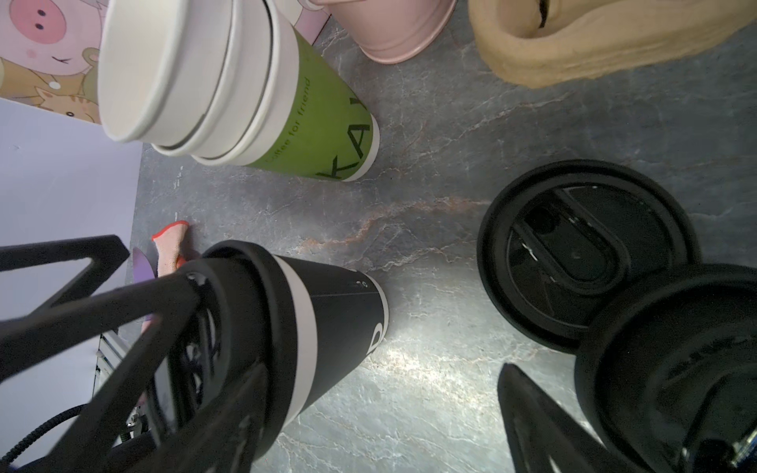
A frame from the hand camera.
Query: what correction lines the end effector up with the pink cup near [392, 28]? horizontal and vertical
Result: right 6 mm, up 121 mm
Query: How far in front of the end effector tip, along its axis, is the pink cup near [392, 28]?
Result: 154 mm
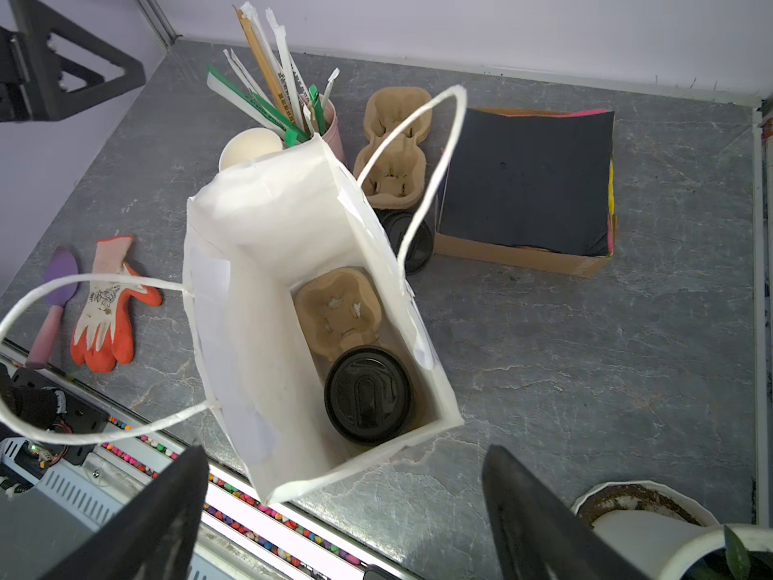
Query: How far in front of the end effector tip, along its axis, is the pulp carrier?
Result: 327 mm
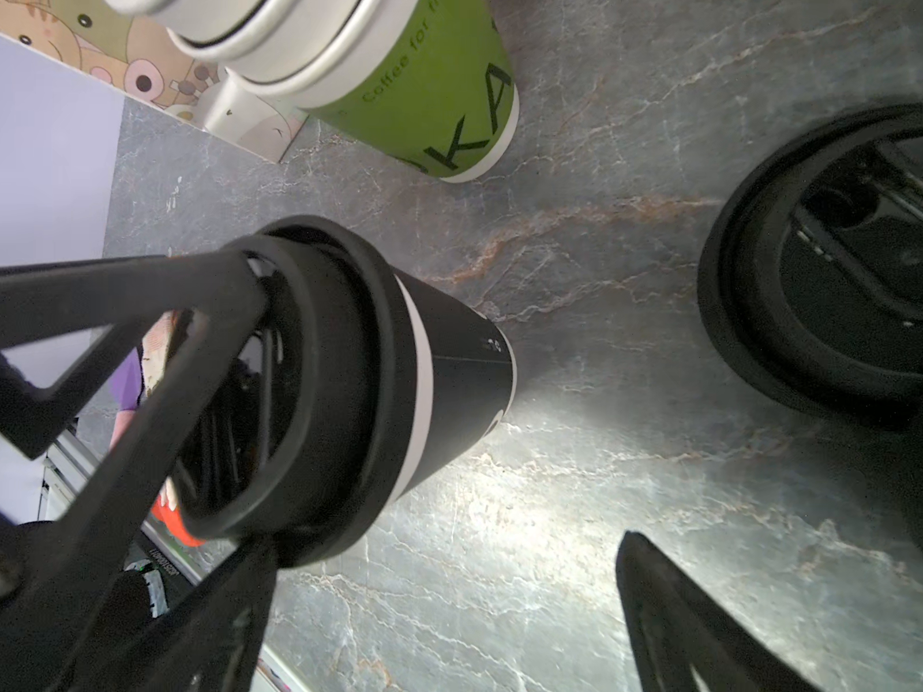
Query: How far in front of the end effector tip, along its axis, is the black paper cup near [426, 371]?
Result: 18 mm
